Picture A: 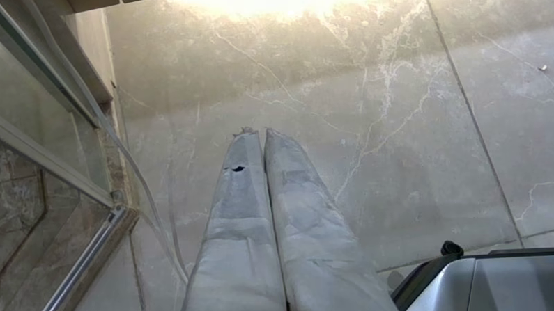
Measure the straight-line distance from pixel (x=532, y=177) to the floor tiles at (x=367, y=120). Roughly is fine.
27 cm
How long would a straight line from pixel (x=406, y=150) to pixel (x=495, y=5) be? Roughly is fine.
32 cm
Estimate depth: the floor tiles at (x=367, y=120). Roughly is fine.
76 cm
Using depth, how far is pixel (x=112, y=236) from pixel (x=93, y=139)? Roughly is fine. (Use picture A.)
15 cm
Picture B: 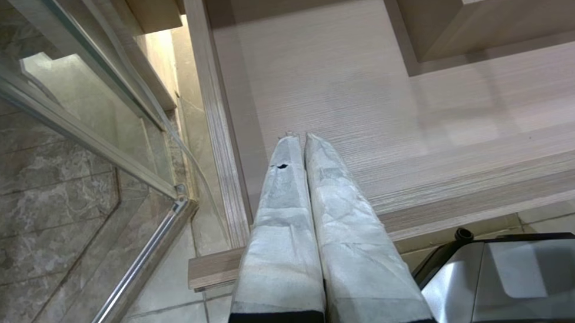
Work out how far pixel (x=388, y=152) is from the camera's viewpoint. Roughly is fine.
46 cm
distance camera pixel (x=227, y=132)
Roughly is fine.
33 cm
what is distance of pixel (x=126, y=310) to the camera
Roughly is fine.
62 cm
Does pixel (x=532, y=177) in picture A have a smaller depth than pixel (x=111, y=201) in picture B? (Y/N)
N
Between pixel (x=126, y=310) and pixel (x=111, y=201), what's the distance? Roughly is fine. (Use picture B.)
19 cm
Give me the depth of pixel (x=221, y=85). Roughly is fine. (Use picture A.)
75 cm
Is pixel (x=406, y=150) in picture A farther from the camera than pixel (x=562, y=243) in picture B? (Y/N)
Y
